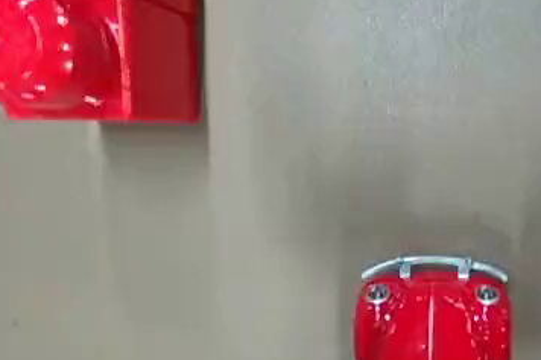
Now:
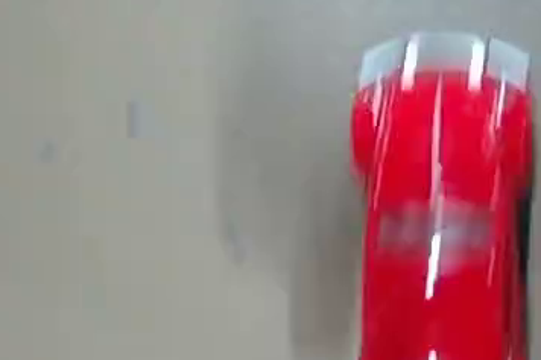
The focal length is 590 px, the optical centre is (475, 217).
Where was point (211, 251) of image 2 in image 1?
out of view
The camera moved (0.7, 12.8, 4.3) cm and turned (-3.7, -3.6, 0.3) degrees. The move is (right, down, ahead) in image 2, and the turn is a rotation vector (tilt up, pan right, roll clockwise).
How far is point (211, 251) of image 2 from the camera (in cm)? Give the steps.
Match in image 1: out of view, so can't triangulate
Estimated depth ~ 17.1 cm
